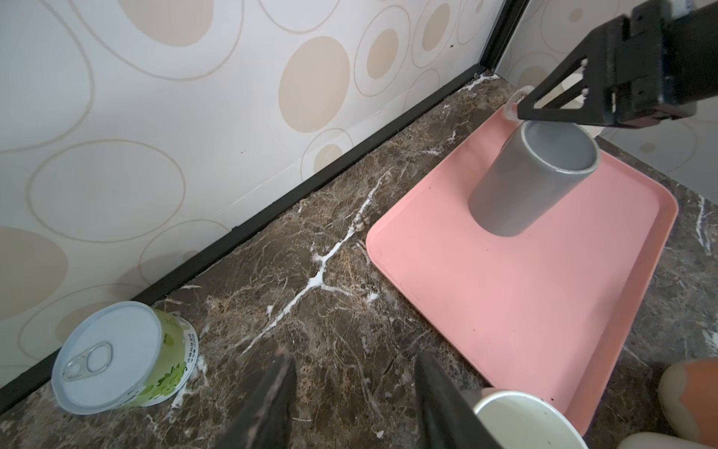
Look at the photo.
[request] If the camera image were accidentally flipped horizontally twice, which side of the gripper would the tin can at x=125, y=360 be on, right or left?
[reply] left
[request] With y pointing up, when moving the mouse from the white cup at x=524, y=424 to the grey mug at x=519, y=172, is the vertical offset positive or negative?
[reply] positive
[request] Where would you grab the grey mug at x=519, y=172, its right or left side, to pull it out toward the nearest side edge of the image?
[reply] right
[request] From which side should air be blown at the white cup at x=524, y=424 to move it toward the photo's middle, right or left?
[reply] right
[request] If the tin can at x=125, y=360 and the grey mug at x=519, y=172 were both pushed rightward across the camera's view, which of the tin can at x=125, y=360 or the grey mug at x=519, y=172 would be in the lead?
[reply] the grey mug
